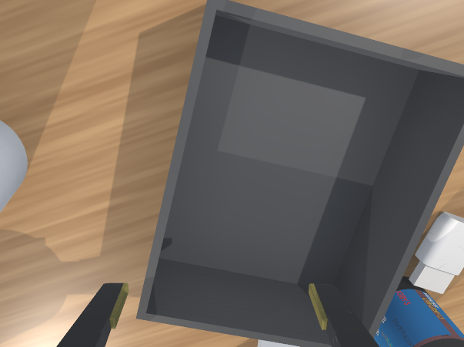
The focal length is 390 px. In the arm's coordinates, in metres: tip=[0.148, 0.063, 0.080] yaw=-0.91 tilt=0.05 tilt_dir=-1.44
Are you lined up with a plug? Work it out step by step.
Plug: pixel (440, 254)
Where the gripper would land: (211, 184)
Gap right in the picture ≈ 0.149 m
Gap up in the picture ≈ -0.048 m
Picture right, in the arm's axes = (cos(yaw), sin(yaw)) = (cos(-0.91), sin(-0.91)) = (0.614, -0.790)
Picture up, in the arm's axes = (-sin(yaw), cos(yaw)) = (0.790, 0.614)
Move = gap right × picture right + gap up × picture up = 0.149 × (0.614, -0.790) + (-0.048) × (0.790, 0.614) = (0.054, -0.147) m
New position = tip + move = (0.148, 0.063) + (0.054, -0.147) = (0.202, -0.084) m
Distance to move = √(0.054² + (-0.147)²) = 0.157 m
Lined up (within 0.02 m)? 0.157 ≥ 0.02, so no
